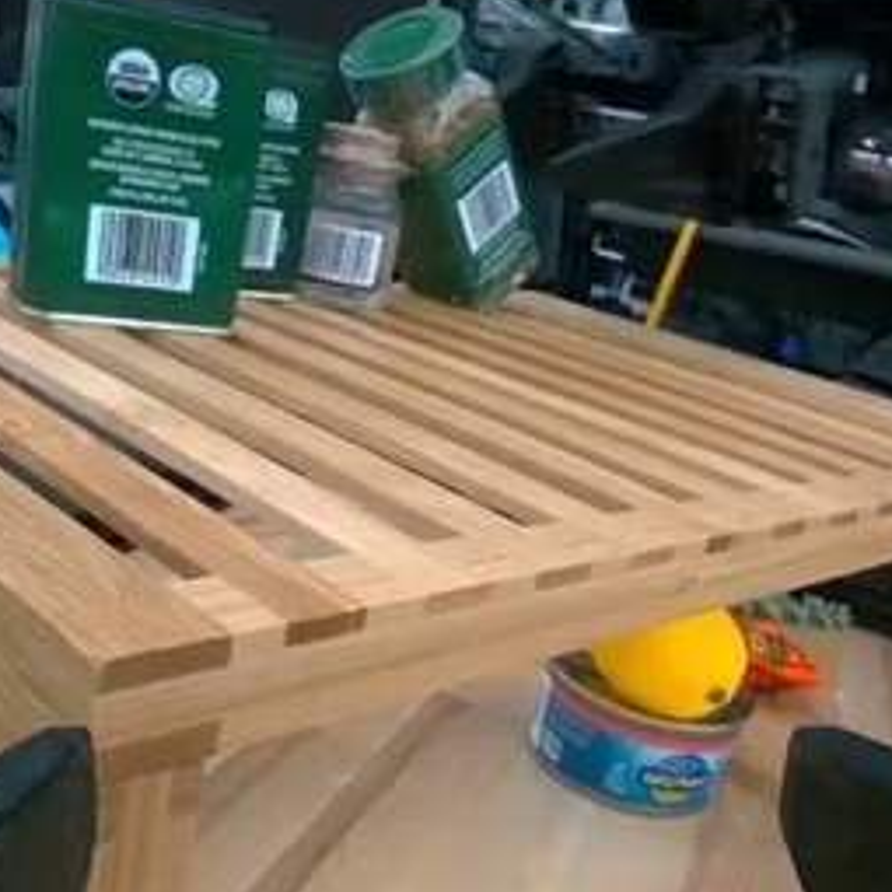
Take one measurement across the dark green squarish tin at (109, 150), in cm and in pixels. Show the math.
Physical size ~ 6.2 cm
Opposite edges: (21, 142), (258, 165)
Size in pixels = sqrt((258 - 21)**2 + (165 - 142)**2) = 238 px
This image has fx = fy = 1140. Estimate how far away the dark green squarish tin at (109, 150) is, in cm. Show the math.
Distance = focal length * physical size / size in pixels = 1140 * 6.2 / 238 = 29.7 cm
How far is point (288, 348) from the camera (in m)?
0.313
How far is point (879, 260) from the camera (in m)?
1.091
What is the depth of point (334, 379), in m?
0.289
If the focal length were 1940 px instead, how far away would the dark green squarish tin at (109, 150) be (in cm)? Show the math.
Distance = focal length * physical size / size in pixels = 1940 * 6.2 / 238 = 50.5 cm
